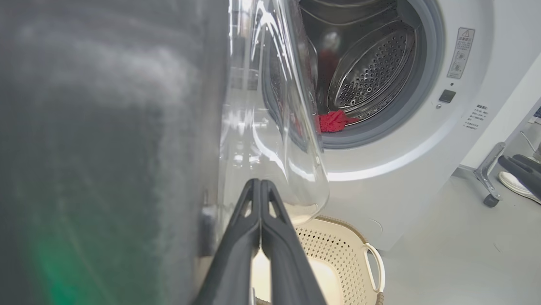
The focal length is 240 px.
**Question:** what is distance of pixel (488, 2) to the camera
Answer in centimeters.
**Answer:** 31.7cm.

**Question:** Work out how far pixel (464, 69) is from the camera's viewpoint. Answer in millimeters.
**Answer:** 381mm.

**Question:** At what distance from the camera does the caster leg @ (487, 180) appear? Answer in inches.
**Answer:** 40.1in.

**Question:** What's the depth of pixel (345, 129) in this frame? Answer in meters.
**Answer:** 0.516m.

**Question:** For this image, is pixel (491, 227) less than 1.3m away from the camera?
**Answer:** Yes.

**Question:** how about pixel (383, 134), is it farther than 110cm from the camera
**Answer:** No.

